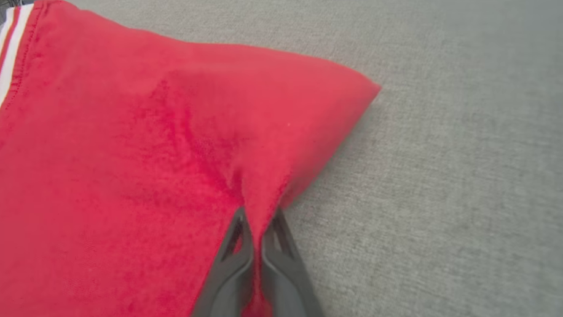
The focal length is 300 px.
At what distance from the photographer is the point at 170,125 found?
0.132 meters

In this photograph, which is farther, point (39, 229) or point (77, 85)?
point (77, 85)

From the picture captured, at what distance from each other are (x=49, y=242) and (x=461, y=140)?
0.567 feet

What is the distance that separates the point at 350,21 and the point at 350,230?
137 mm

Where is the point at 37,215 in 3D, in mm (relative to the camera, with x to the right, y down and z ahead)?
(-109, 25, 124)

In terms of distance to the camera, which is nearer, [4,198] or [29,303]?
[29,303]

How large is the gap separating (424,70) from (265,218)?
11.2cm

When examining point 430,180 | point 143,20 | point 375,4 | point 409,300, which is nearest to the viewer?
point 409,300

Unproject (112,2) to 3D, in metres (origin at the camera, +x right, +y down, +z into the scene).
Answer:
(-0.183, -0.170, 0.326)

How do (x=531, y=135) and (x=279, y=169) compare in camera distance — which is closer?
(x=279, y=169)

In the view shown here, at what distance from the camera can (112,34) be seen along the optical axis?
164 millimetres

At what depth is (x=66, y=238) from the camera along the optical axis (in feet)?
0.382

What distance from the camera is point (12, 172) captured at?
13.8cm

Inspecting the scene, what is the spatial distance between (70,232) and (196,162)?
0.201 ft

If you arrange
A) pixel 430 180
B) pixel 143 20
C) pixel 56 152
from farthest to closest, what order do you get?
pixel 143 20
pixel 56 152
pixel 430 180

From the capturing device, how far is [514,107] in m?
0.130

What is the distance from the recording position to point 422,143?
4.99 inches

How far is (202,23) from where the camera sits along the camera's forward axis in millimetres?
233

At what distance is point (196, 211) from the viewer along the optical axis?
0.380ft

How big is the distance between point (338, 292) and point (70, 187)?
0.123 meters

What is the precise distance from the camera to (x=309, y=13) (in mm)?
210

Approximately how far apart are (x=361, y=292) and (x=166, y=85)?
117 millimetres

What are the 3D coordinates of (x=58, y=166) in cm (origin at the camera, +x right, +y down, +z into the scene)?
(-10.6, 0.3, 13.4)
